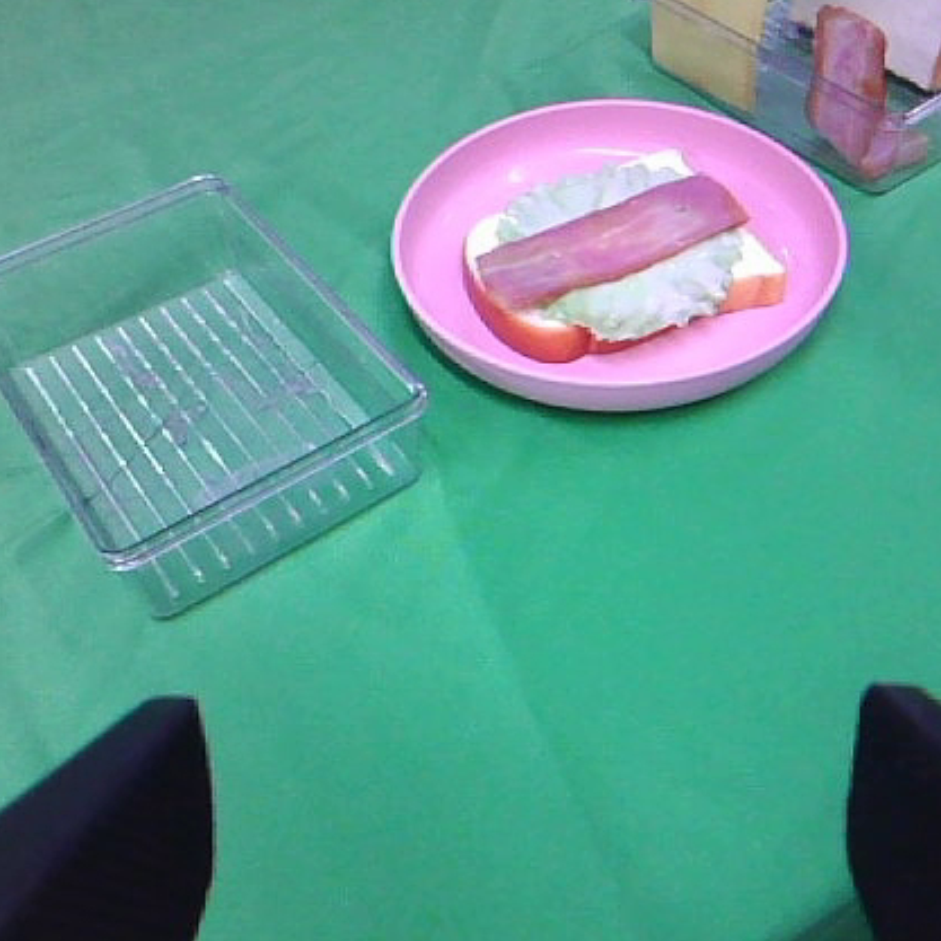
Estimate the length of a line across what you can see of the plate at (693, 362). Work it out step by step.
Real size ≈ 20.7 cm
Edge pixels: (393, 254), (845, 254)
Size in pixels = 845 − 393 = 452 px
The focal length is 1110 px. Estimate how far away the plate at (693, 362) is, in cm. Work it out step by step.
Depth = focal length × real size / size in pixels = 1110 × 20.7 / 452 = 50.8 cm
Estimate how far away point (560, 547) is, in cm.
44.3
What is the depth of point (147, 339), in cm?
53.1
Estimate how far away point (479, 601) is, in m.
0.428
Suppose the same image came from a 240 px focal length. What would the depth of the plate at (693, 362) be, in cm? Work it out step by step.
Depth = focal length × real size / size in pixels = 240 × 20.7 / 452 = 11.0 cm
